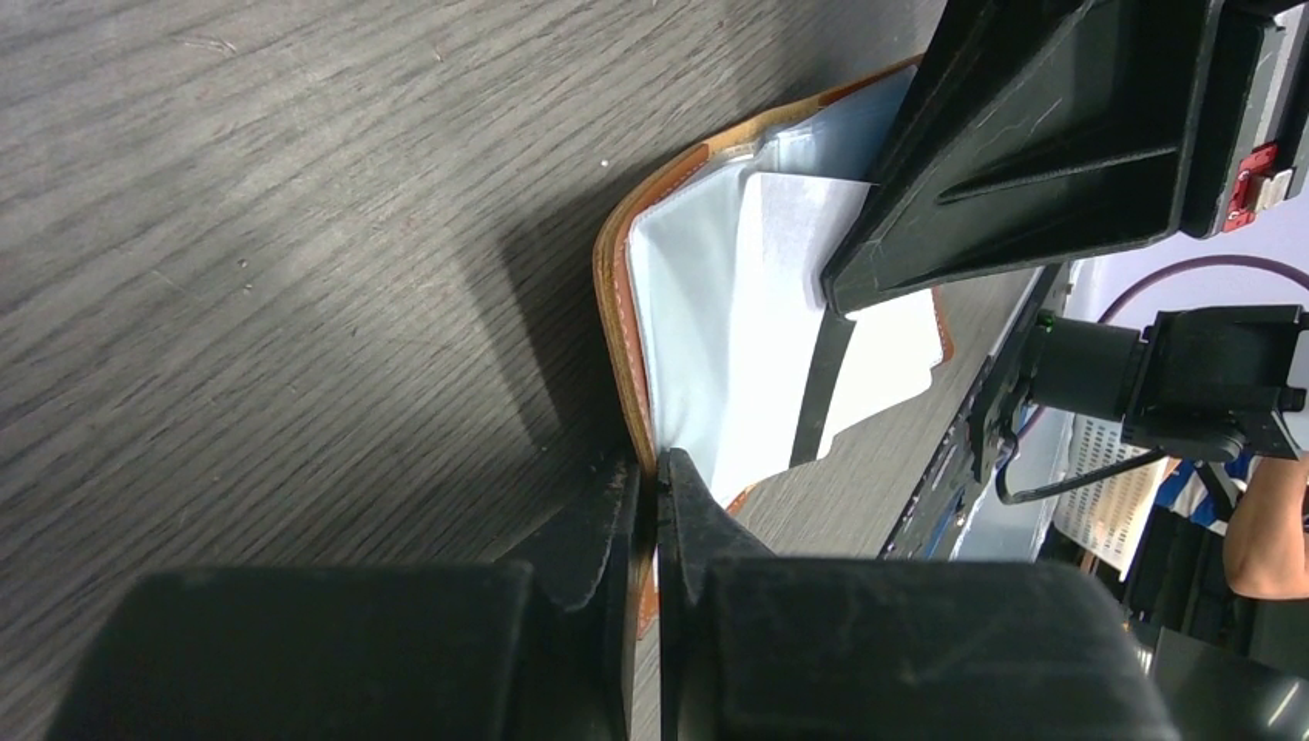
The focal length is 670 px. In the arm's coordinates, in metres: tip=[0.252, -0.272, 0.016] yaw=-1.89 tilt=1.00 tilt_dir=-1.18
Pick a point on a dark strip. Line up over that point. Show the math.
Dark strip: at (838, 328)
Going straight down, the gripper lands at: (627, 449)
Gap right in the image ≈ 0.067 m
Gap up in the image ≈ 0.019 m
Image right, in the arm's axes = (cos(yaw), sin(yaw)) = (cos(-1.89), sin(-1.89)) = (-0.314, -0.949)
Image up, in the arm's axes = (-sin(yaw), cos(yaw)) = (0.949, -0.314)
Move = gap right * image right + gap up * image up = 0.067 * (-0.314, -0.949) + 0.019 * (0.949, -0.314) = (-0.003, -0.070) m
Goal = tip + move = (0.252, -0.272) + (-0.003, -0.070) = (0.249, -0.342) m
Length of the move = sqrt((-0.003)^2 + (-0.070)^2) = 0.070 m
Lined up before moving (within 0.02 m)? 0.070 >= 0.02, so no
